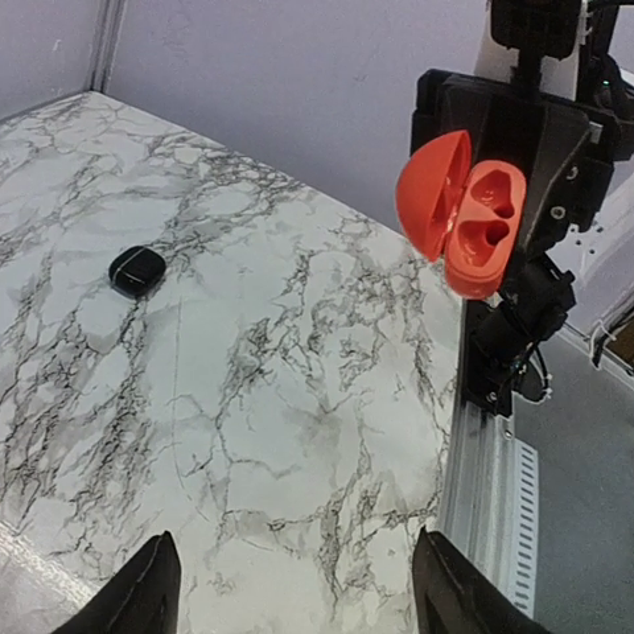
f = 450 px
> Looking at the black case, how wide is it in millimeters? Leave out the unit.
51
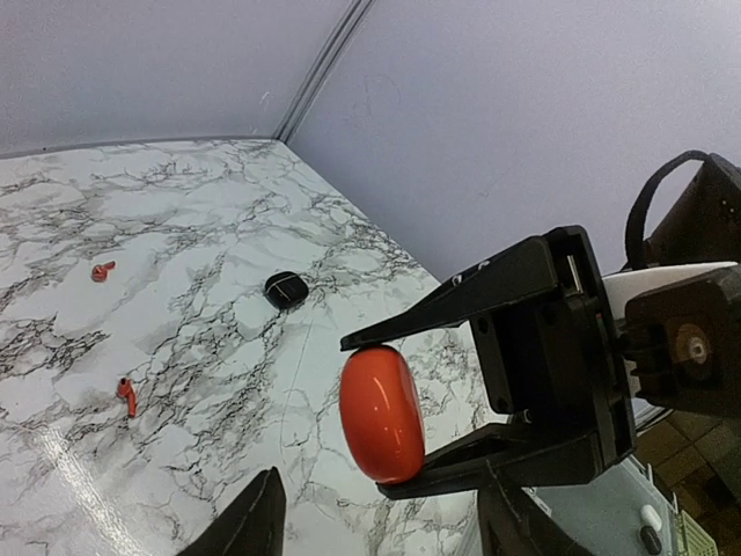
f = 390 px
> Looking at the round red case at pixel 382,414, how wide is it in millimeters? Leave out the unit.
26
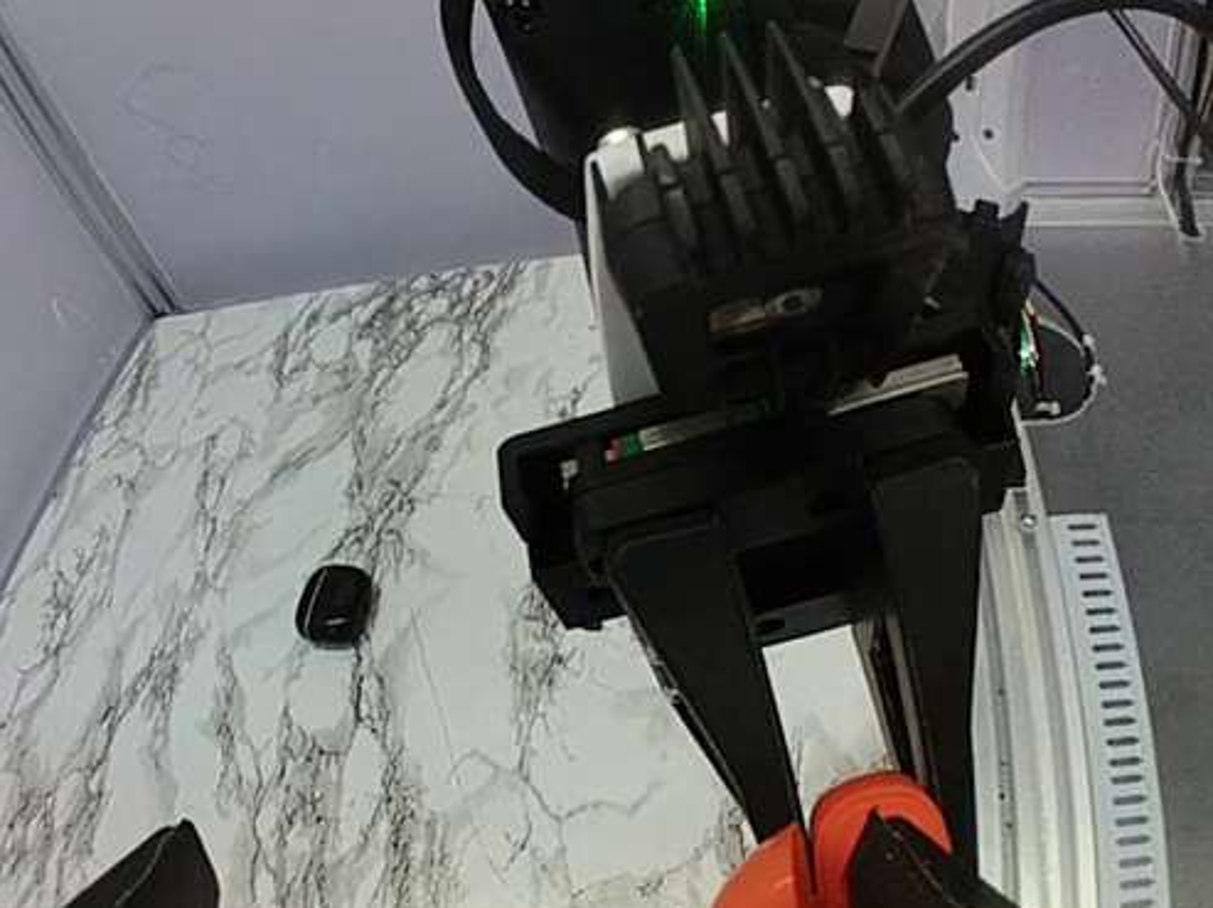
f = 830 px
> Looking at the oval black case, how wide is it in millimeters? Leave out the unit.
48
